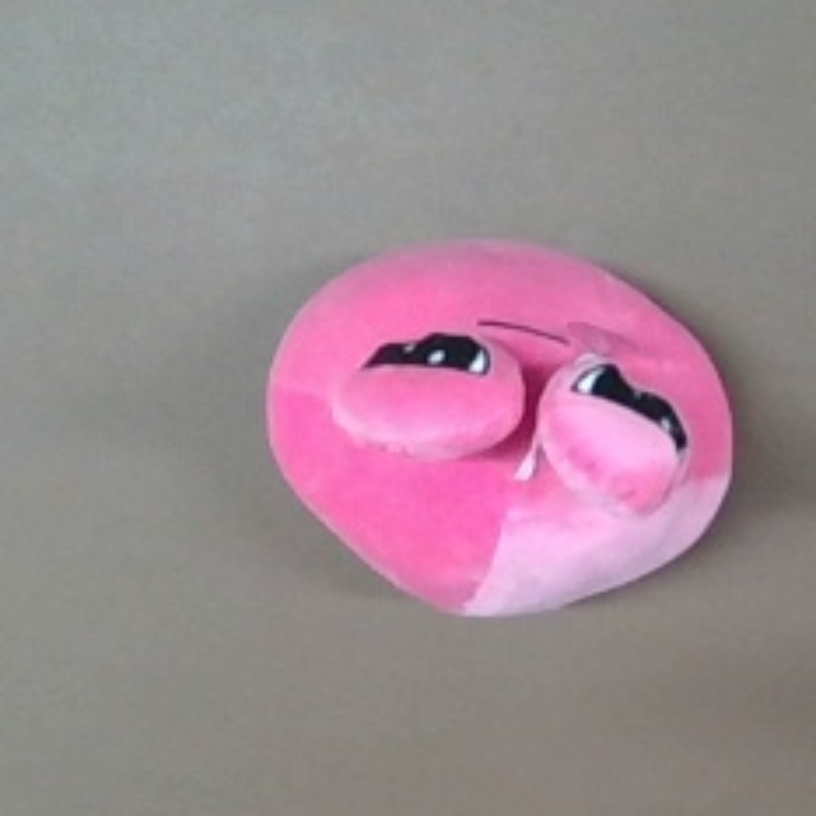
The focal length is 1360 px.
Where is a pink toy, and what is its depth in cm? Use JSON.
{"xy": [502, 425], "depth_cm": 43.5}
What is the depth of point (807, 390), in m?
0.60
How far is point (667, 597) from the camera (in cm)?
62.7
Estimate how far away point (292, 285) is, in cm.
60.9
